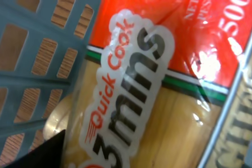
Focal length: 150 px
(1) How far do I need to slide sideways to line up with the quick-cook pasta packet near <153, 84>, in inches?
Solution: right 0.5 in
